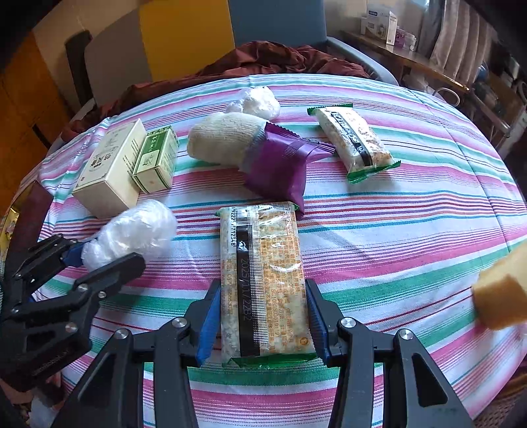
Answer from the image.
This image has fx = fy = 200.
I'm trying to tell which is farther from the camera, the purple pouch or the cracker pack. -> That would be the purple pouch.
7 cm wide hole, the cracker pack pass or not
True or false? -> true
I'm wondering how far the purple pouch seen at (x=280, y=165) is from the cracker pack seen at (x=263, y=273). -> Approximately 7.4 cm.
